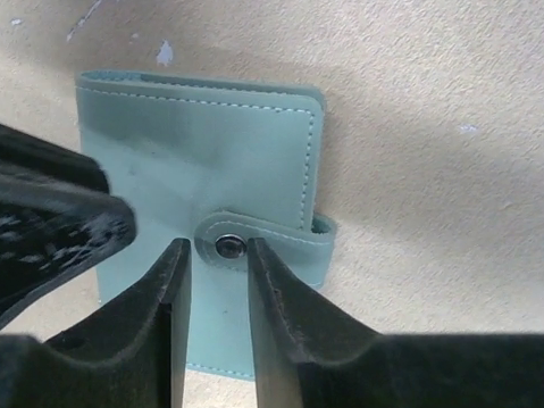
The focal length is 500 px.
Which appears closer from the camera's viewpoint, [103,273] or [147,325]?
[147,325]

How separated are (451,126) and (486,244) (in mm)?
40

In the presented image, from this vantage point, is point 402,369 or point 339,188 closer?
point 402,369

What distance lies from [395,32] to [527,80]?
36mm

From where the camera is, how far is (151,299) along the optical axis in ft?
0.31

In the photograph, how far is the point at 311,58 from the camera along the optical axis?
0.14m

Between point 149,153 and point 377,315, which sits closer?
point 149,153

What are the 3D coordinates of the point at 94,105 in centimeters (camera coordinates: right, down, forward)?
(-5.4, -3.0, 14.4)

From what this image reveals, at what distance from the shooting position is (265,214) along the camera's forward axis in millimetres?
149

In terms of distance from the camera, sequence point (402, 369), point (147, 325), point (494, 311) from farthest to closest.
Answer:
1. point (494, 311)
2. point (147, 325)
3. point (402, 369)

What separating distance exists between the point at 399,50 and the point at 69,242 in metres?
0.10

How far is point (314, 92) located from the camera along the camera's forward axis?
141mm

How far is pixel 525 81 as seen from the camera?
0.445ft

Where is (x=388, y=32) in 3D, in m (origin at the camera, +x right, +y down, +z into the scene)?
(0.031, -0.046, 0.136)

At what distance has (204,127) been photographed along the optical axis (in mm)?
140

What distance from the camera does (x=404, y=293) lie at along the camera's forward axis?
0.17 meters

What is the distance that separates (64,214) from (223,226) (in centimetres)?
5.8

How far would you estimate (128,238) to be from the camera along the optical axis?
0.12 meters

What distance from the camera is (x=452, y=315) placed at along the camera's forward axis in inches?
6.80

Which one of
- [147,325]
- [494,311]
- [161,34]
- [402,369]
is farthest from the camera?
[494,311]

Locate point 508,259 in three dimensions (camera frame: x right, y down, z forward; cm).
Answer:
(7.2, 1.7, 16.0)

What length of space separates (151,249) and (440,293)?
0.10m
